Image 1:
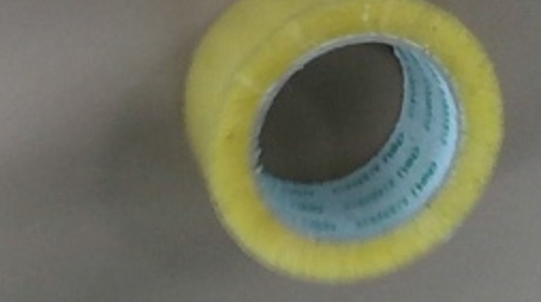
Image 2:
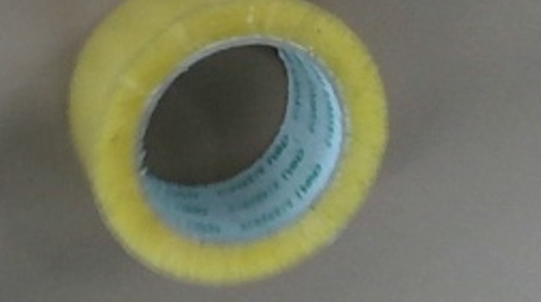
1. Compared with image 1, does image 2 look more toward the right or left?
right
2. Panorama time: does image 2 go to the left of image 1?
no
